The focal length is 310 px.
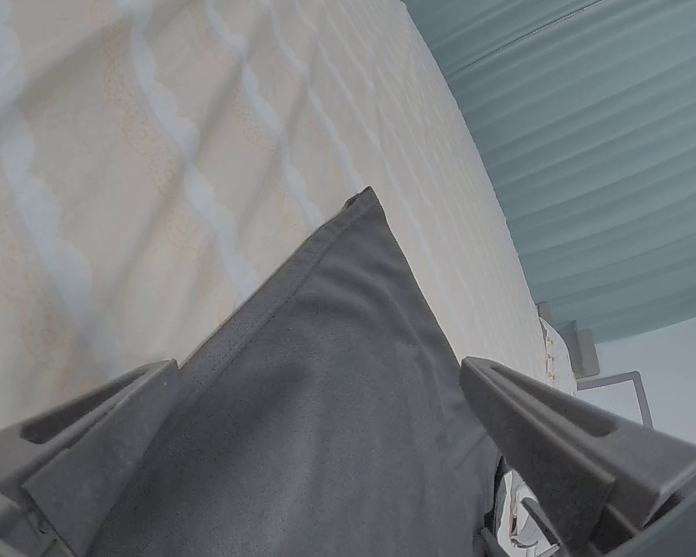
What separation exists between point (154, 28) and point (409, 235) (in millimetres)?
287

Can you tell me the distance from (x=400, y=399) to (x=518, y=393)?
181 mm

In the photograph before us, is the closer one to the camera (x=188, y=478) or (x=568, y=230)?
(x=188, y=478)

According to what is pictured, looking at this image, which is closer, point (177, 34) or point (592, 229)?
point (177, 34)

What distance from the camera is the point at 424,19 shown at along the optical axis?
1107 mm

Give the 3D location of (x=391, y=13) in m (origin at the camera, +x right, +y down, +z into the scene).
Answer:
(0.134, -0.687, 0.625)

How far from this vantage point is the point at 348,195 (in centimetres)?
24.9

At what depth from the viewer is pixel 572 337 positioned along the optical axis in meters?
1.594

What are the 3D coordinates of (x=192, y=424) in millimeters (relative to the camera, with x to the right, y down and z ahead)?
(-62, 64, 117)

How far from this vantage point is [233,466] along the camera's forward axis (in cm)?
12.6

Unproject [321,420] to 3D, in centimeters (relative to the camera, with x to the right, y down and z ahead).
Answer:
(-1.4, 8.3, 17.5)

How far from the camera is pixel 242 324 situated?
5.82 inches

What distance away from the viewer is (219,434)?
0.409 ft

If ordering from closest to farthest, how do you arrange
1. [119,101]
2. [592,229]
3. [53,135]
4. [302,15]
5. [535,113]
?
1. [53,135]
2. [119,101]
3. [302,15]
4. [535,113]
5. [592,229]

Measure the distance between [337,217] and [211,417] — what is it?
0.153m

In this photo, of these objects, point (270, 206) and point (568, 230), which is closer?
point (270, 206)

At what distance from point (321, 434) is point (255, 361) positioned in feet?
0.206

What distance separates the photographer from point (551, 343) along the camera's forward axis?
1261 millimetres

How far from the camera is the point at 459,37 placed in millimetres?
1096

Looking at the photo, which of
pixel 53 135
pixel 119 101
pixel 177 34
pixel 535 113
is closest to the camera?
pixel 53 135

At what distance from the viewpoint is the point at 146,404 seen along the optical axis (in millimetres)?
79

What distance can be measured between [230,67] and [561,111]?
4.979ft

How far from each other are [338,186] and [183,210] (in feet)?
0.451
